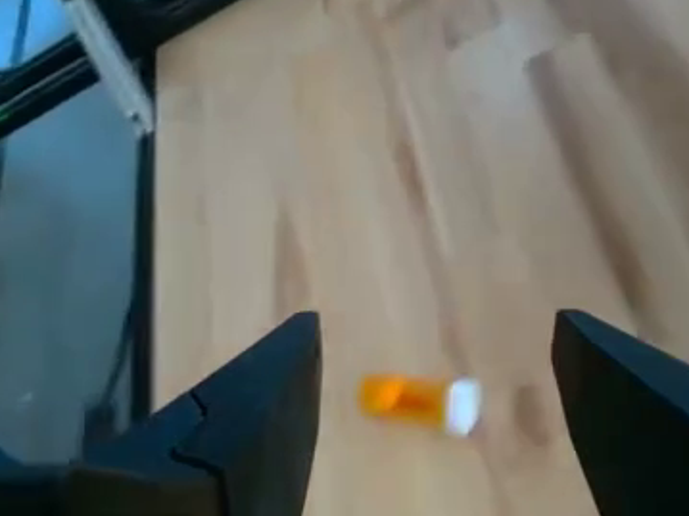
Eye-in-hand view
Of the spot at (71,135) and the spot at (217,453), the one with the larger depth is the spot at (71,135).
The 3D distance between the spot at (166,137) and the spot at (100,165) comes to 1622 mm.
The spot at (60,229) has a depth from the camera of 2029 mm.
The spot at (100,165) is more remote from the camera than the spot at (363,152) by 1605 mm.
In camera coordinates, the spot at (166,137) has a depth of 558 mm.
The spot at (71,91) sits 667 mm from the camera.
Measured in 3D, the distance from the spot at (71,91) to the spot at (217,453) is 692 mm.
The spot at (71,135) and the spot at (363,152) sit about 2039 mm from each other.
